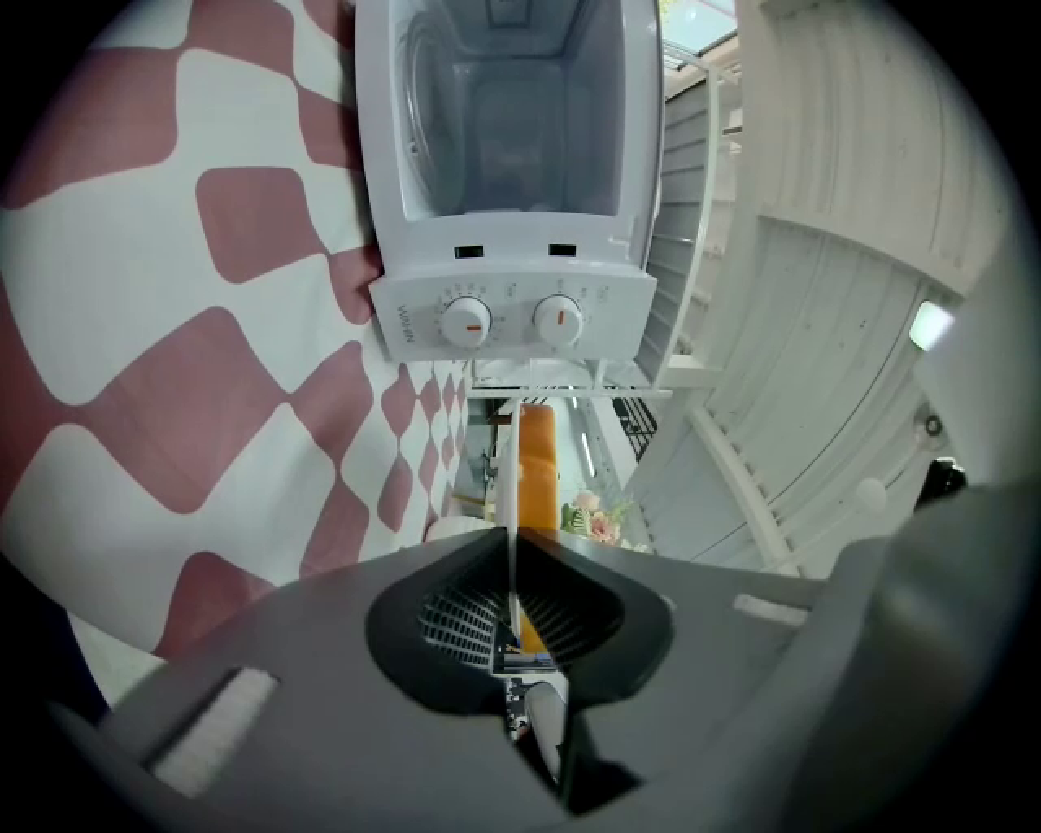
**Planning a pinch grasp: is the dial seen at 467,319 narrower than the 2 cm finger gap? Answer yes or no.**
no

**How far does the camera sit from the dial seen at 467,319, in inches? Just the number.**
7.1

